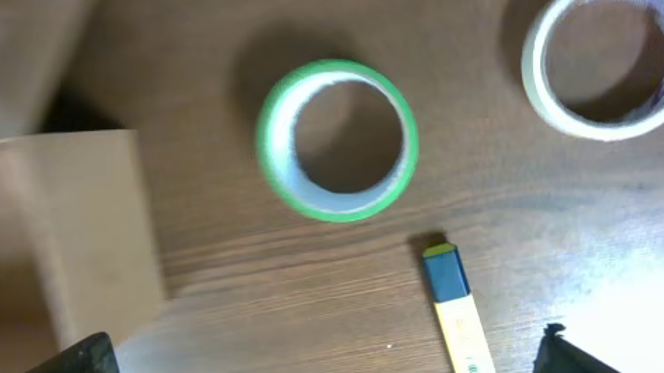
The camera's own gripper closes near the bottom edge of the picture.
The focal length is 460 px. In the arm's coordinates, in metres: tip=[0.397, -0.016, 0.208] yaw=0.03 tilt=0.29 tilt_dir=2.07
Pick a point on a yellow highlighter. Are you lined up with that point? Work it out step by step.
Yellow highlighter: at (453, 301)
Where the gripper would land: (367, 200)
Error right in the image: about 0.056 m
Error up in the image: about -0.072 m
Image right, in the arm's axes = (cos(yaw), sin(yaw)) = (cos(0.03), sin(0.03)) = (1.000, 0.030)
Image up, in the arm's axes = (-sin(yaw), cos(yaw)) = (-0.030, 1.000)
Move = error right * image right + error up * image up = 0.056 * (1.000, 0.030) + (-0.072) * (-0.030, 1.000) = (0.058, -0.070) m
Target = tip + move = (0.397, -0.016) + (0.058, -0.070) = (0.455, -0.086) m
Distance to move = sqrt(0.058^2 + (-0.070)^2) = 0.091 m
Lined up (within 0.02 m)? 0.091 >= 0.02, so no
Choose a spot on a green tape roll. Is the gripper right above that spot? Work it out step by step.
Green tape roll: at (322, 204)
Where the gripper would land: (367, 200)
Error right in the image: about -0.027 m
Error up in the image: about -0.005 m
Image right, in the arm's axes = (cos(yaw), sin(yaw)) = (cos(0.03), sin(0.03)) = (1.000, 0.030)
Image up, in the arm's axes = (-sin(yaw), cos(yaw)) = (-0.030, 1.000)
Move = error right * image right + error up * image up = -0.027 * (1.000, 0.030) + (-0.005) * (-0.030, 1.000) = (-0.027, -0.006) m
Target = tip + move = (0.397, -0.016) + (-0.027, -0.006) = (0.370, -0.022) m
Distance to move = sqrt((-0.027)^2 + (-0.006)^2) = 0.028 m
Lined up (within 0.02 m)? 0.028 >= 0.02, so no
